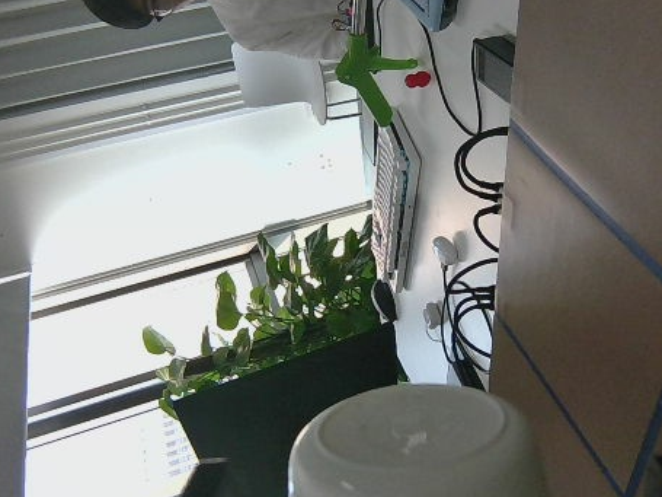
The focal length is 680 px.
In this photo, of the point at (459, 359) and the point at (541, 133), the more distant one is the point at (459, 359).
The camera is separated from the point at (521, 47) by 51.6 cm.
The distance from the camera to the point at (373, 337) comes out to 94.4 cm.
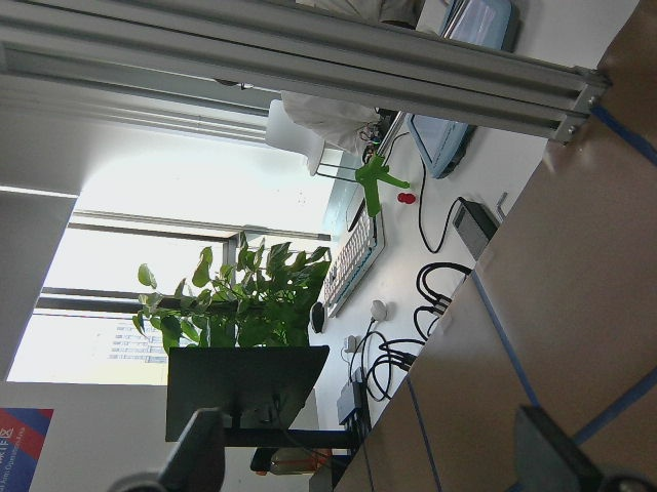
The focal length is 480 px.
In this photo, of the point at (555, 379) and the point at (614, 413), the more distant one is the point at (555, 379).
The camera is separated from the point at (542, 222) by 49.4 cm.
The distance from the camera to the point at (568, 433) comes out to 43.5 cm.
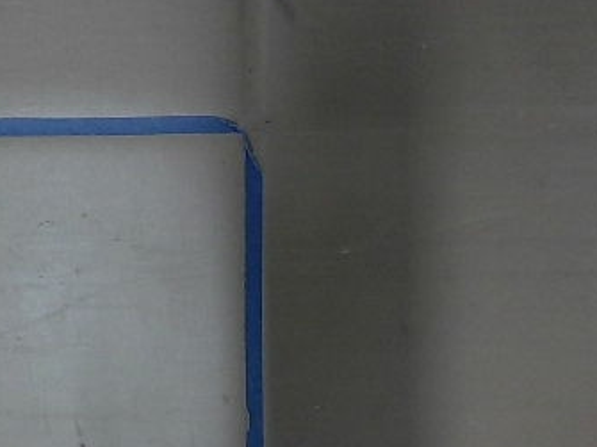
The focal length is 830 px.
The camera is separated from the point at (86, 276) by 46.7 cm.
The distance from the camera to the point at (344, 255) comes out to 47.8 cm.
